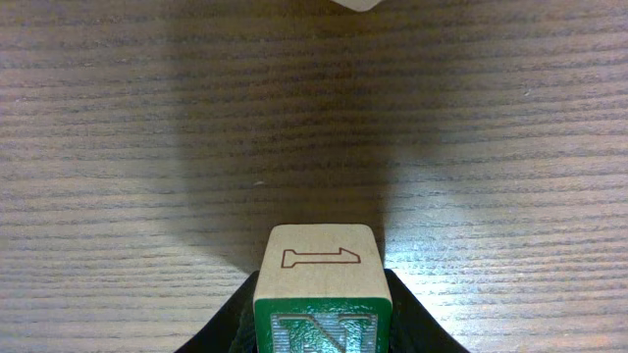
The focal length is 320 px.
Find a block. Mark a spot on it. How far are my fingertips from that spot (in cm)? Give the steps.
Where the fingertips would meet: pixel (313, 289), depth ≈ 9.5 cm
Block: pixel (321, 297), depth ≈ 6.7 cm
Forward = object depth − fingertip depth = 6.7 − 9.5 = -2.8 cm
Right of the fingertips ≈ 0.2 cm
Down from the fingertips ≈ -0.8 cm
Total distance = √(forward² + right² + down²) = √((-2.8)² + 0.2² + (-0.8)²) = 2.9 cm
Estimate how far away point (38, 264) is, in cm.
10.1
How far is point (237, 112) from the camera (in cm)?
8.3
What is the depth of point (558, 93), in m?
0.08
